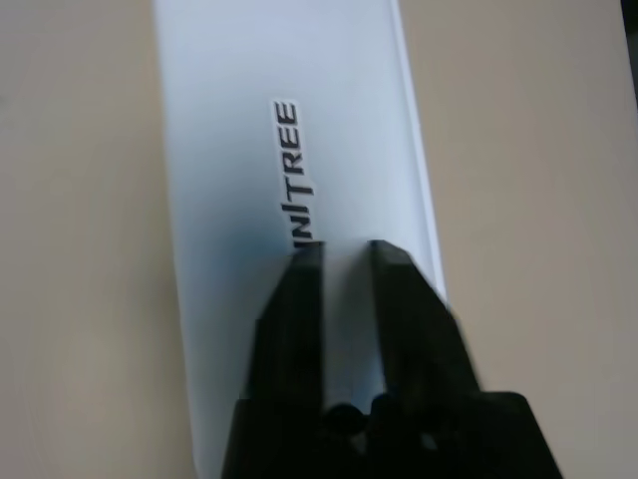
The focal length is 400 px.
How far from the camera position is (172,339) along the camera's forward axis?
13.9 cm

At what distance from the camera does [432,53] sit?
5.98 inches

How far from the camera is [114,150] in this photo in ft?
0.47

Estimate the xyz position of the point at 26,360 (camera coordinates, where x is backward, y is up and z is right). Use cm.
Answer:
(-13.9, -4.2, -10.3)

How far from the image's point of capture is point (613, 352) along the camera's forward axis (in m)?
0.14

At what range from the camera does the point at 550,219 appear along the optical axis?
14.6 cm

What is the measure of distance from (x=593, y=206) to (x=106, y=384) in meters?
0.19

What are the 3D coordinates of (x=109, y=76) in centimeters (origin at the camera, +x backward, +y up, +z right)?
(-14.6, 6.2, -7.8)

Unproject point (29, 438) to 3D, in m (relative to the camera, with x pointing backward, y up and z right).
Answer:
(-0.137, -0.069, -0.101)

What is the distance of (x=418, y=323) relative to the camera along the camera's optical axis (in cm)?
8.5

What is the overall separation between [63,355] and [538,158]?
0.19 meters

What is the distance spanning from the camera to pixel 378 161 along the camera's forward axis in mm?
134

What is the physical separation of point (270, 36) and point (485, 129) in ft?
0.28

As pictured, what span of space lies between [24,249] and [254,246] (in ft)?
0.29

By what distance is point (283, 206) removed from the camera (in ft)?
0.42

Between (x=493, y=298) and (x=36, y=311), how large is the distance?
0.541 ft

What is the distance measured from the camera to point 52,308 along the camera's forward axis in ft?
0.46

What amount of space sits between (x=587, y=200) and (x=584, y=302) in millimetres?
38
